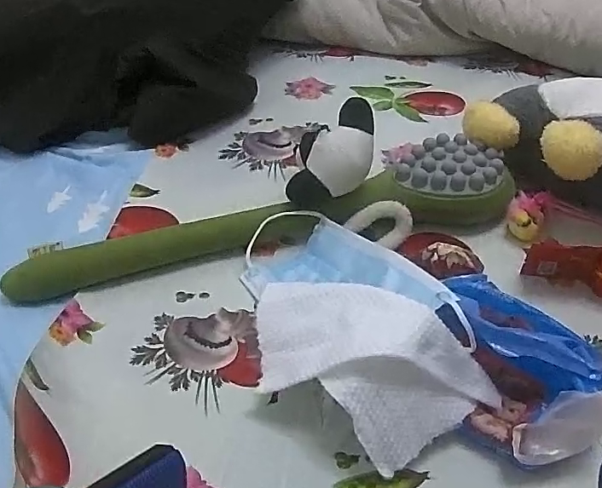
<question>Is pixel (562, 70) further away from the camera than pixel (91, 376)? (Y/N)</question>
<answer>Y.</answer>
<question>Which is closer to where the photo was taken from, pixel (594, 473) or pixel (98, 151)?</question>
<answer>I'd say pixel (594, 473).</answer>
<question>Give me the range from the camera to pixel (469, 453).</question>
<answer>It's 378 millimetres away.</answer>
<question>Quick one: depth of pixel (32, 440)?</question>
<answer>It's about 327 millimetres away.</answer>
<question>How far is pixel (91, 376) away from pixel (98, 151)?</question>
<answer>About 291 millimetres apart.</answer>
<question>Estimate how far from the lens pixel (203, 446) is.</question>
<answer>Its depth is about 385 millimetres.</answer>
